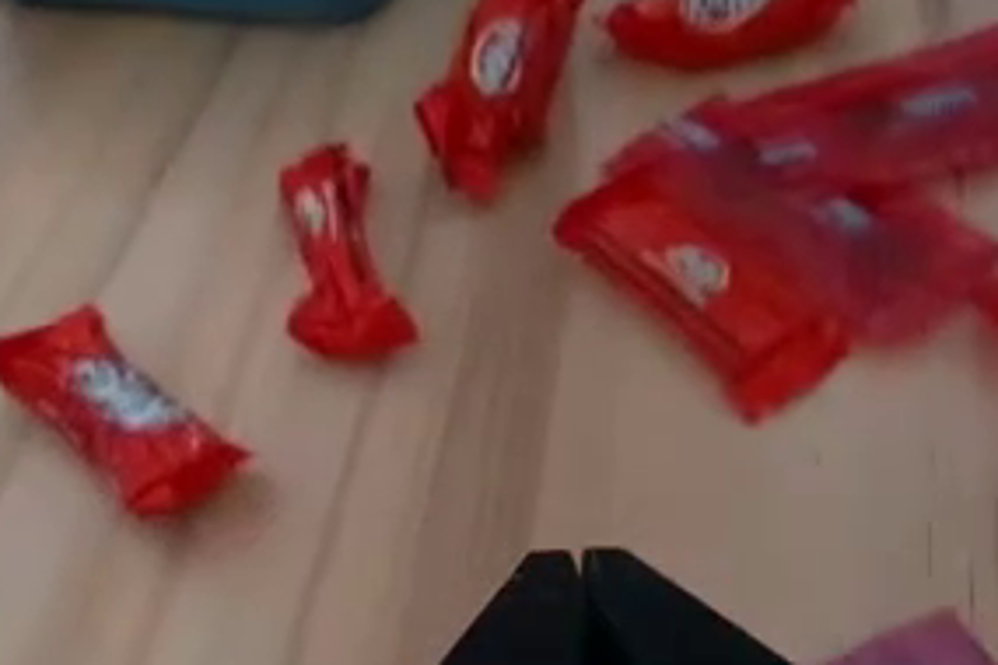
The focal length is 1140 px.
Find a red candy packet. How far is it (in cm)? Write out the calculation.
Position in the image: (152, 446)
Edges: (75, 446), (142, 375)
Apparent span = √((142 − 75)² + (446 − 375)²) = 98 px
Physical span ≈ 2.6 cm
Depth = focal length × physical span / apparent span = 1140 × 2.6 / 98 = 30.2 cm
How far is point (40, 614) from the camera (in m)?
0.28
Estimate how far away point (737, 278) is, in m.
0.32
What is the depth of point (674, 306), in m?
0.31
